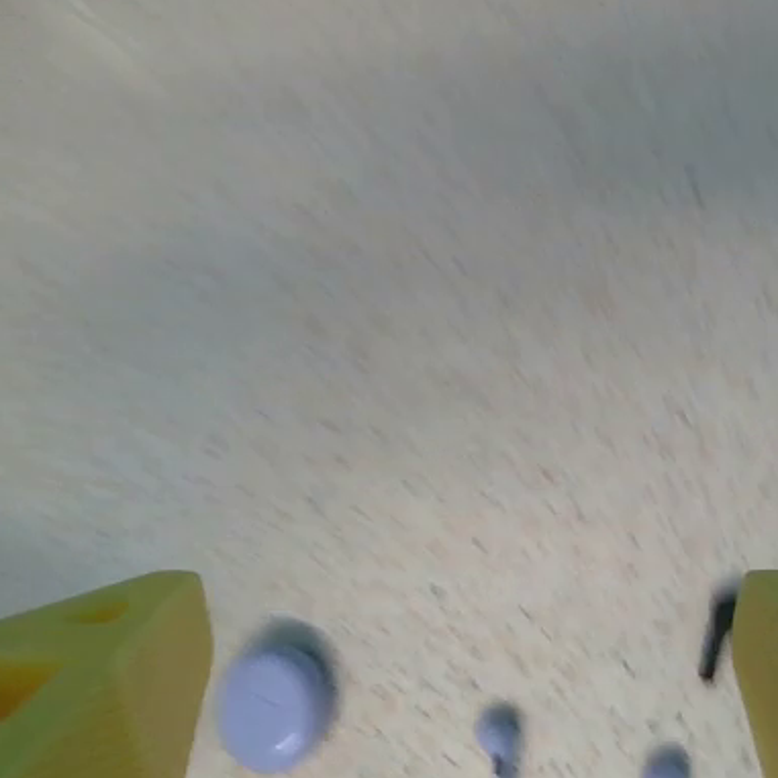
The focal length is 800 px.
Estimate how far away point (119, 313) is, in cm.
44.1
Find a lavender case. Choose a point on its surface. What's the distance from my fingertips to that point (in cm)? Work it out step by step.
Where the fingertips would meet: at (470, 613), depth ≈ 9.3 cm
Lavender case: at (276, 701), depth ≈ 32.2 cm
Ahead = object depth - fingertip depth = 32.2 - 9.3 = 22.9 cm
Right of the fingertips ≈ -7.5 cm
Down from the fingertips ≈ 12.2 cm
Distance = √(ahead² + right² + down²) = √(22.9² + (-7.5)² + 12.2²) = 27.0 cm
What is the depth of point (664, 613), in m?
0.29
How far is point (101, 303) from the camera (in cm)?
44.9
